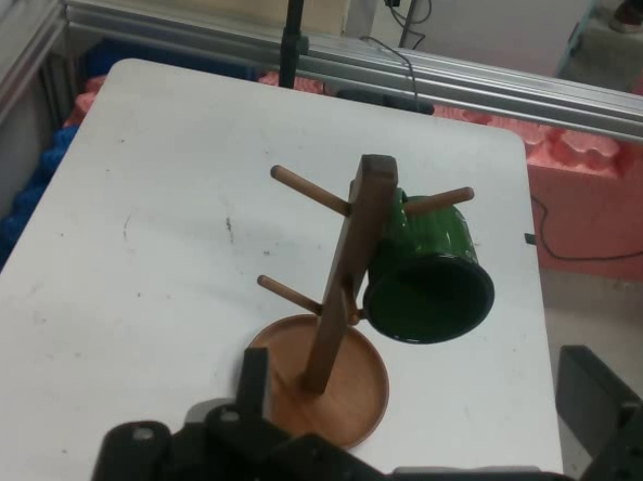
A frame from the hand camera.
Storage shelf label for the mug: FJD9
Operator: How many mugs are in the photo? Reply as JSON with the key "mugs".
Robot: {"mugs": 1}
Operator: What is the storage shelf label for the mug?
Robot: The mug's storage shelf label is FJD9.
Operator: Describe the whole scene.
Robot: A wooden stand with pegs and a round base is on a white tabletop, and a green mug with a dark rim is hanging on it. Black gripper parts show along the bottom edge of the photo. Metal rails and some pinkish-red and blue material are visible around the table.
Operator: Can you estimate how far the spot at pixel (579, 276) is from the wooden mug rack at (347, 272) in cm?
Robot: approximately 126 cm
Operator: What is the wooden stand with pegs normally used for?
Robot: It is normally used for hanging mugs or cups.
